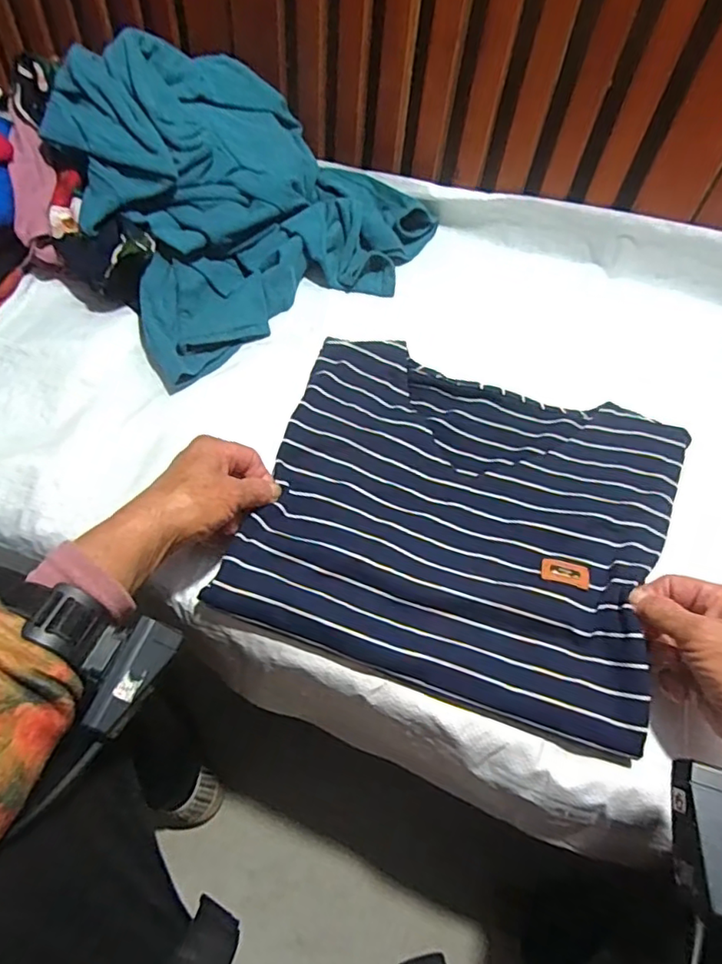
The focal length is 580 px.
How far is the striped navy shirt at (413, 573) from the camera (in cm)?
45.5
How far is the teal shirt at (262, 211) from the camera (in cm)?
55.6
